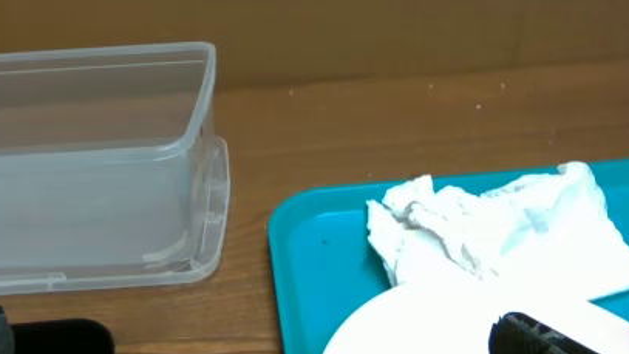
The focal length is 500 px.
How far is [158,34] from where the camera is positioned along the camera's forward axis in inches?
22.12

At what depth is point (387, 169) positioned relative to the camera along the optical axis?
0.449 meters

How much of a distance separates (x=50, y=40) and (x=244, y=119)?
0.253 m

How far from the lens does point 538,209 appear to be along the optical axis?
33.8 cm

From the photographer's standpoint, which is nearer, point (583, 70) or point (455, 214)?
point (455, 214)

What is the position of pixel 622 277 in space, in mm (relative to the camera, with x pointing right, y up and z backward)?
(181, -59, -324)

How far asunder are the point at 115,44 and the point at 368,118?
306 millimetres

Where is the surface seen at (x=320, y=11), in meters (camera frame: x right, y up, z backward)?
(0.006, 0.190, -0.572)

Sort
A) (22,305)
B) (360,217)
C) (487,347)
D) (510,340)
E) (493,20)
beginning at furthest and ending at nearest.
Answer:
(493,20) > (360,217) > (22,305) > (487,347) > (510,340)

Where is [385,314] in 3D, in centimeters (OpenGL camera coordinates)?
(3.7, -7.4, -28.2)

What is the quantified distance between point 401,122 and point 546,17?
9.52 inches

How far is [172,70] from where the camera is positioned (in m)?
0.426

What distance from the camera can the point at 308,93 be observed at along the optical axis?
0.590m

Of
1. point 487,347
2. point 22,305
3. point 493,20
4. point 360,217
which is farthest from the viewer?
point 493,20

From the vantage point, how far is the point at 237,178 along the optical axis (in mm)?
439

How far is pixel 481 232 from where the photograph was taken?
33.0 centimetres

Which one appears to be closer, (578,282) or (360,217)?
(578,282)

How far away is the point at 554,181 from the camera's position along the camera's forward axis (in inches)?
13.94

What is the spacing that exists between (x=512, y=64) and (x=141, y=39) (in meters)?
0.450

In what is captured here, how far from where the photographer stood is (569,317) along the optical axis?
28.6 cm

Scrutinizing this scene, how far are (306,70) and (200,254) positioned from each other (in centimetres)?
32.8

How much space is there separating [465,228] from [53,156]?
10.08 inches

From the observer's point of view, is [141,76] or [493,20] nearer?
[141,76]
